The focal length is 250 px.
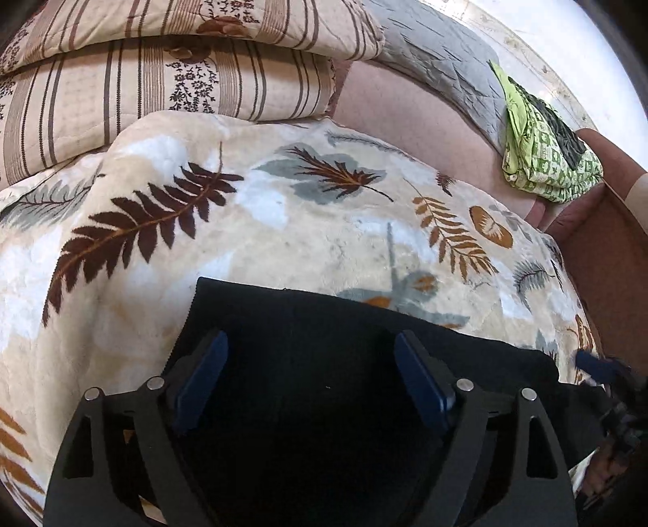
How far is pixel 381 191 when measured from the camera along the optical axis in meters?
0.267

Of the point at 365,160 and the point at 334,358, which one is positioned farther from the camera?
the point at 365,160

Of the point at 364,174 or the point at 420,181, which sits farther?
the point at 420,181

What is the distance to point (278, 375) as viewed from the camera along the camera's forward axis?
4.11 inches

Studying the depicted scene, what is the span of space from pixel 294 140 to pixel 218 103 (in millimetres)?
108

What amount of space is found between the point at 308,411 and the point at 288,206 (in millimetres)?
150

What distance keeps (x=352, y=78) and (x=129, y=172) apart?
1.711 feet

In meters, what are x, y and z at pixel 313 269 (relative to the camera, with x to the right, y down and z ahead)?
(0.001, 0.003, 0.166)

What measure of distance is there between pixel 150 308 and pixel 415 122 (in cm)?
59.4

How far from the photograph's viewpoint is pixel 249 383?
99 millimetres

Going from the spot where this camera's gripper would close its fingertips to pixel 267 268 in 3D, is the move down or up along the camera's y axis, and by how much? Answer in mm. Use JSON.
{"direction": "up", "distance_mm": 33}

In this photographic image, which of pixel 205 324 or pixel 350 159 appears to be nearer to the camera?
pixel 205 324

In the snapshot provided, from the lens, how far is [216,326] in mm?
110

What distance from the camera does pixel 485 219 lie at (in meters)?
0.374

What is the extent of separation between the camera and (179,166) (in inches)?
6.68

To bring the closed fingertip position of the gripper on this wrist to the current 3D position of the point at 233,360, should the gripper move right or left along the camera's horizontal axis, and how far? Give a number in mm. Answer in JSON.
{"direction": "left", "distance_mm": 35}

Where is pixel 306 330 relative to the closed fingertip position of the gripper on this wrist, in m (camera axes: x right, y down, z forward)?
(-0.002, -0.003, -0.013)

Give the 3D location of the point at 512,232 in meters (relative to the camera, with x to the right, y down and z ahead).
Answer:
(0.426, -0.068, 0.396)

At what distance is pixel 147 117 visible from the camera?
15.3cm

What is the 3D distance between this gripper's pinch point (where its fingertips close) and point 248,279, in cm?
4.9

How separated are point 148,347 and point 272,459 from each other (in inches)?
3.08

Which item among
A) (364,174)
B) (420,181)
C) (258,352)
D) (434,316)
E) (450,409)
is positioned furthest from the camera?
(420,181)

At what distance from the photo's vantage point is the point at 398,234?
0.196 m

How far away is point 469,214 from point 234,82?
0.398 meters

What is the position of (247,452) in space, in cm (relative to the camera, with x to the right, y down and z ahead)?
(-2.6, 7.7, 7.9)

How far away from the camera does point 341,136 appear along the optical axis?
375 mm

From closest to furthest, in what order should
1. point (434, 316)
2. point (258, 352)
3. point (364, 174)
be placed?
1. point (258, 352)
2. point (434, 316)
3. point (364, 174)
